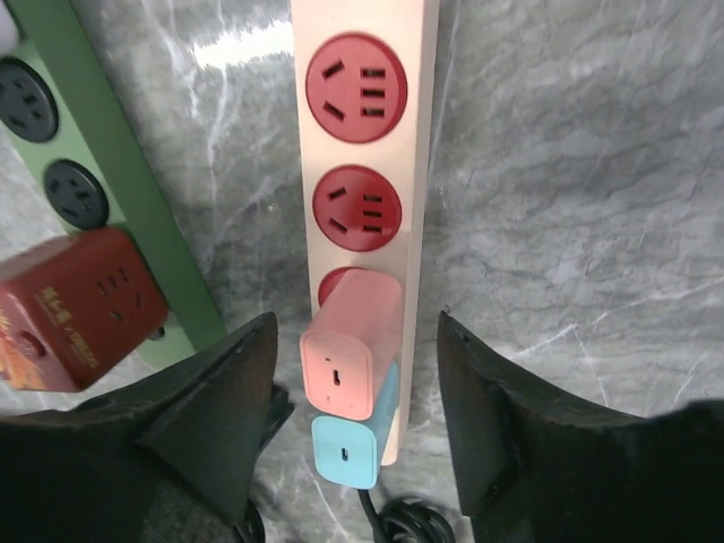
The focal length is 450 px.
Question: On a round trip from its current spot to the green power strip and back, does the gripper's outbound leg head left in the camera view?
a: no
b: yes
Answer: b: yes

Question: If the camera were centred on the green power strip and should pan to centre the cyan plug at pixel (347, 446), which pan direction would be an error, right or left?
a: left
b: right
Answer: a: left

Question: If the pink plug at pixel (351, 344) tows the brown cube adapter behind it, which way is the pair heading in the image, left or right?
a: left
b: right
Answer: b: right

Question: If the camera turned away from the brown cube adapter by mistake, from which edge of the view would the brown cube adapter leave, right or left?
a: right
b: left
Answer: b: left

